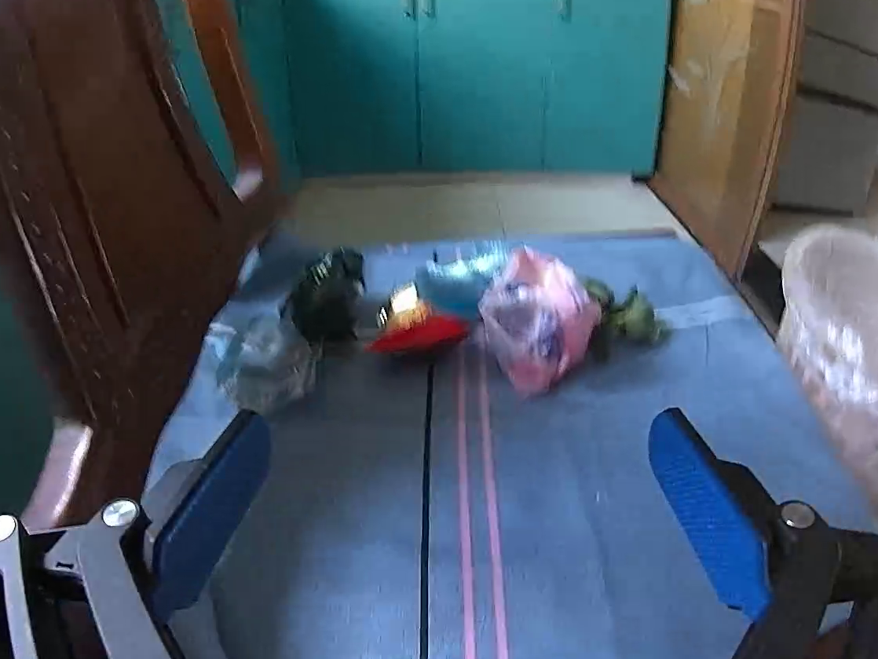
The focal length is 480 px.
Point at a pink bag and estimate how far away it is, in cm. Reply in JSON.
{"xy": [539, 319], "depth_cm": 28.9}
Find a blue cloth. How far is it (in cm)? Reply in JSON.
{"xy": [601, 620], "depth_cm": 17.0}
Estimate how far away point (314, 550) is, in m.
0.21
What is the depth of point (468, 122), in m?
1.51
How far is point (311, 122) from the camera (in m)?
1.47
